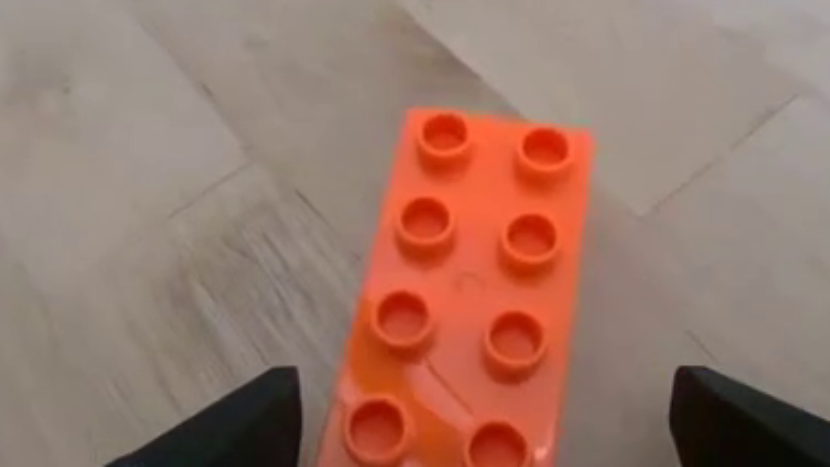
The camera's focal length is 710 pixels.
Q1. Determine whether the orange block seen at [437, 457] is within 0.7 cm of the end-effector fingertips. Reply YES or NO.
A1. NO

